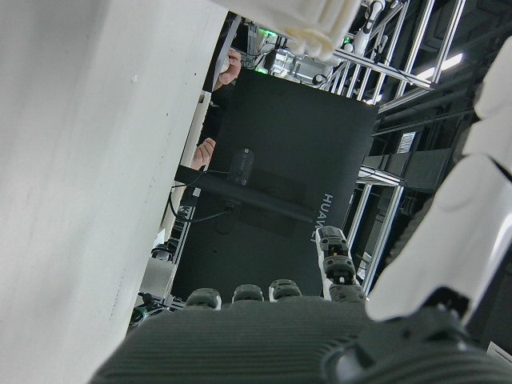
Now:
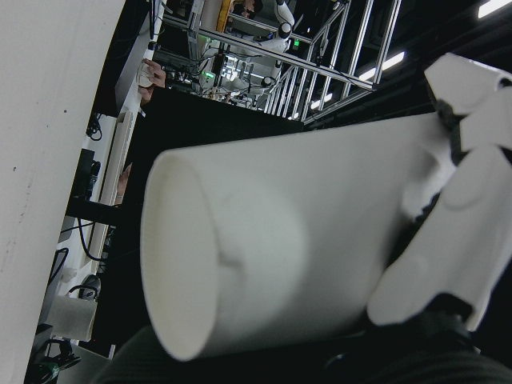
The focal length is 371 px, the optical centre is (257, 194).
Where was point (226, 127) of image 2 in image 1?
[306, 107]
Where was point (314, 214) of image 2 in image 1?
out of view
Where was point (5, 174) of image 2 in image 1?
[161, 117]
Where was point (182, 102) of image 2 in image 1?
[266, 82]
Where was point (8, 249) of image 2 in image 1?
[150, 184]
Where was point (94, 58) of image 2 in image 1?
[215, 30]
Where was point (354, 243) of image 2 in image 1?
out of view
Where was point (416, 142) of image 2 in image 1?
out of view
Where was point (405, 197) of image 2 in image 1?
out of view
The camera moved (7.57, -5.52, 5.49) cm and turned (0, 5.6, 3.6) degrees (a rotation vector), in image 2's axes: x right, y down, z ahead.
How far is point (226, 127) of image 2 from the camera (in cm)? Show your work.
Same point in image 1: (306, 107)
Lens distortion: small
With the camera's turn undone = (306, 107) rotated by (0, -5.6, -3.6) degrees = (264, 106)
Parallax in x = 264 − 226 = 38 px
Pixels from centre = 264 − 257 = 7 px
Depth = (focal length × move right − pixels from centre × move ahead) ÷ parallax = (371 × 7.57 − 7 × 5.49) ÷ 38 = (2808.47 − 38.43) ÷ 38 = 2770.04 ÷ 38 = 72.9 cm
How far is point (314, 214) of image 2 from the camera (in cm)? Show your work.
Same point in image 1: out of view, so can't triangulate
Depth by eye ≈ 10.9 cm
